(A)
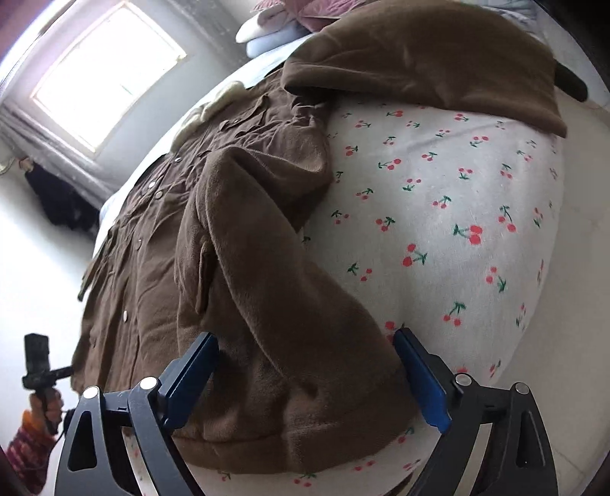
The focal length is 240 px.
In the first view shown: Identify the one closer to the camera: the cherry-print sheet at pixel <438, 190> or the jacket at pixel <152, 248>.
Pretty sure it's the cherry-print sheet.
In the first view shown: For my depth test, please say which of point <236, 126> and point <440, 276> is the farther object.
It would be point <236, 126>.
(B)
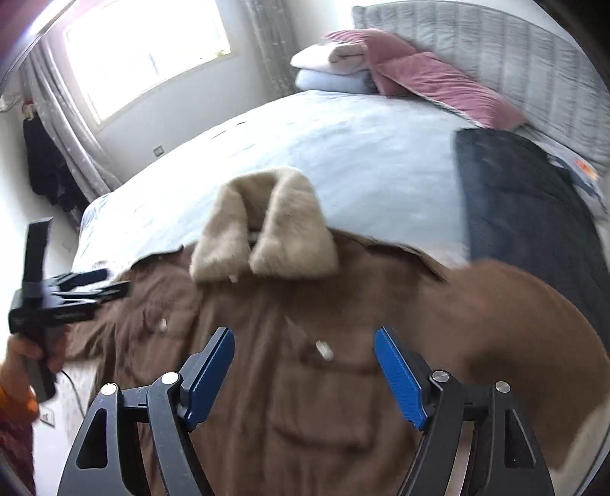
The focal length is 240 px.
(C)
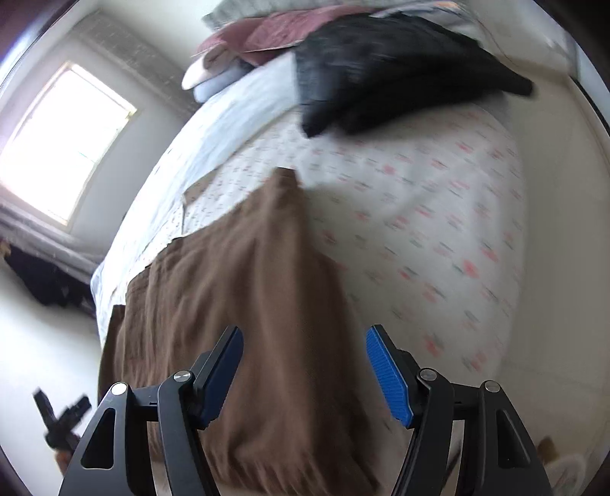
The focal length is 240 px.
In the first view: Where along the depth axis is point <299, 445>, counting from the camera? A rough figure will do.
It's 80mm away.
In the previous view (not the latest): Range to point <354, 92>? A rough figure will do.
About 954mm from the camera.
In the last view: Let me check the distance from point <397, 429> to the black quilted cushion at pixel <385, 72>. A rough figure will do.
Somewhere around 362mm.
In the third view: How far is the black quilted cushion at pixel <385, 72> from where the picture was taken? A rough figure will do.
I'd say 196mm.
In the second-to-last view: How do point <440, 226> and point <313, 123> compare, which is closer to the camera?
Pretty sure it's point <440, 226>.
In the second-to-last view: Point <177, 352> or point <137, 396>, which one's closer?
Point <137, 396> is closest.
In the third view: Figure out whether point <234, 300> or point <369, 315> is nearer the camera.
The nearer one is point <369, 315>.
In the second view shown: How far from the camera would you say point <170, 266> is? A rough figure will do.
Around 385mm.
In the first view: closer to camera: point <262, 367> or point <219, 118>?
Point <262, 367> is the nearer one.
